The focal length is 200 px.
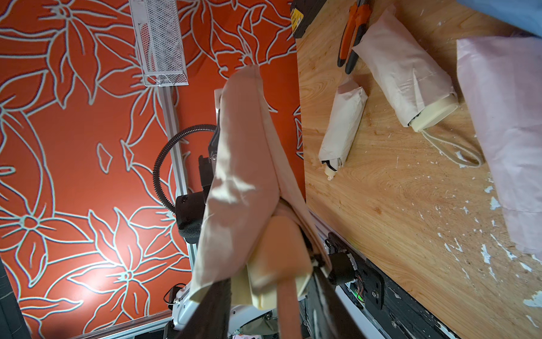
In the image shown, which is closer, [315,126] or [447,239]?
[447,239]

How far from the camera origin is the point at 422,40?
0.271 m

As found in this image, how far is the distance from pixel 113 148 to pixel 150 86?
0.206 meters

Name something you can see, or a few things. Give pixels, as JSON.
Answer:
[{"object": "cream umbrella", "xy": [270, 269]}]

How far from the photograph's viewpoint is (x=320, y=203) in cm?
64.9

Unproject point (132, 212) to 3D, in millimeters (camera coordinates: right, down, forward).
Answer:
(-443, 126, 653)

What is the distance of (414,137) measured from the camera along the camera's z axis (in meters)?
0.304

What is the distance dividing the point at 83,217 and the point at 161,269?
28.0cm

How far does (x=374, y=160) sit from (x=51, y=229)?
89.1cm

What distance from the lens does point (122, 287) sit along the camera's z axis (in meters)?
0.687

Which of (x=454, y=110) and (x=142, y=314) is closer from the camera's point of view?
(x=454, y=110)

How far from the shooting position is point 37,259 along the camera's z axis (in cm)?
60.7

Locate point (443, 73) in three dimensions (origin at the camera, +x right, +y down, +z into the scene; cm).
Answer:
(20.1, -10.5, 23.3)

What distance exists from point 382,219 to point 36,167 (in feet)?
2.936

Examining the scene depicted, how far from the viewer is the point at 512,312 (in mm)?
226

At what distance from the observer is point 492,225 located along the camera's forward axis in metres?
0.230

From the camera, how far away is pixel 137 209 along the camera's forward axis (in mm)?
655
